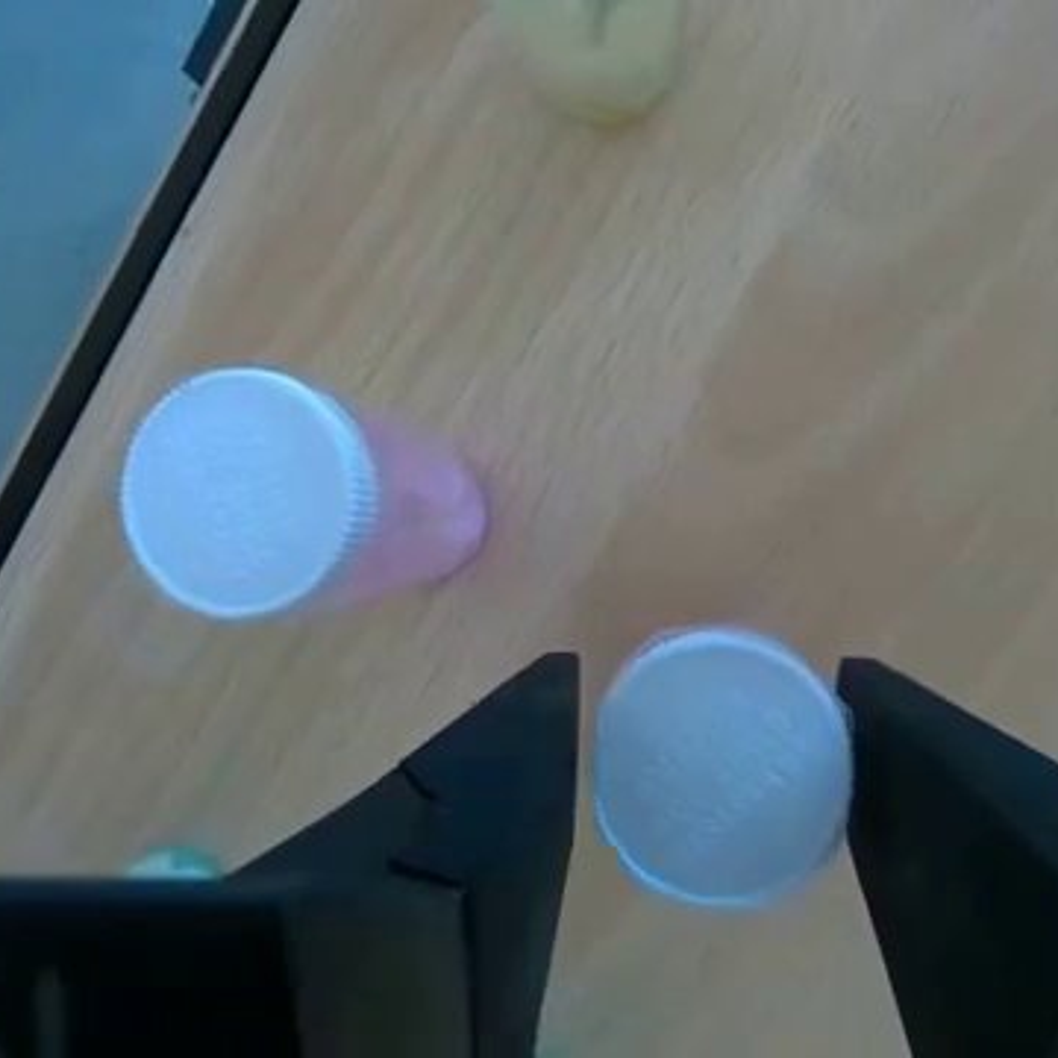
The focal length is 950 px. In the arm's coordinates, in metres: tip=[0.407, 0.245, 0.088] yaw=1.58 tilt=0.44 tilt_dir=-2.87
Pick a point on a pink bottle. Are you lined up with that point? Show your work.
Pink bottle: at (724, 768)
Going straight down, the gripper lands at: (713, 703)
Gap right in the image ≈ 0.002 m
Gap up in the image ≈ -0.005 m
Image right, in the arm's axes = (cos(yaw), sin(yaw)) = (cos(1.58), sin(1.58)) = (-0.009, 1.000)
Image up, in the arm's axes = (-sin(yaw), cos(yaw)) = (-1.000, -0.009)
Move = gap right × image right + gap up × image up = 0.002 × (-0.009, 1.000) + (-0.005) × (-1.000, -0.009) = (0.005, 0.002) m
New position = tip + move = (0.407, 0.245) + (0.005, 0.002) = (0.412, 0.247) m
Length of the move = √(0.005² + 0.002²) = 0.005 m
Lined up (within 0.02 m)? 0.005 < 0.02, so yes
